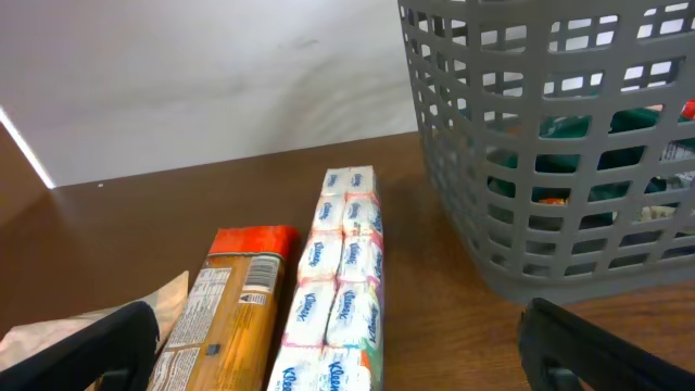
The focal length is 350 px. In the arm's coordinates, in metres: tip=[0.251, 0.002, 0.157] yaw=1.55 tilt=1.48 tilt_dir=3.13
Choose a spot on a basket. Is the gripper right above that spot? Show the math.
Basket: pixel (534, 142)
Going straight down, the gripper lands: below the picture
Gap right in the picture ≈ 0.098 m
Gap up in the picture ≈ 0.108 m
Picture right, in the arm's axes = (cos(yaw), sin(yaw)) = (cos(1.55), sin(1.55)) = (0.021, 1.000)
Picture up, in the arm's axes = (-sin(yaw), cos(yaw)) = (-1.000, 0.021)
Move = gap right × picture right + gap up × picture up = 0.098 × (0.021, 1.000) + 0.108 × (-1.000, 0.021) = (-0.106, 0.100) m
Target = tip + move = (0.251, 0.002) + (-0.106, 0.100) = (0.145, 0.102) m
Length of the move = √((-0.106)² + 0.100²) = 0.146 m
Lined up (within 0.02 m)? 0.146 ≥ 0.02, so no
